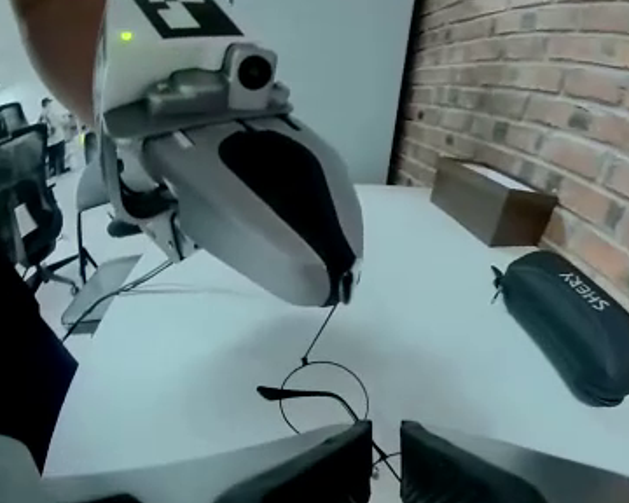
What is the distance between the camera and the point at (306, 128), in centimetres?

16 centimetres

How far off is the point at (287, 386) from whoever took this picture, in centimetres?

17 centimetres

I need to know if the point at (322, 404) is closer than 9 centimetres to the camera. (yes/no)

no

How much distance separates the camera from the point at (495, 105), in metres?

0.45 metres

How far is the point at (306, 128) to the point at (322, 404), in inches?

7 inches

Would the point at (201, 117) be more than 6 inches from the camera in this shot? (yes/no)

no

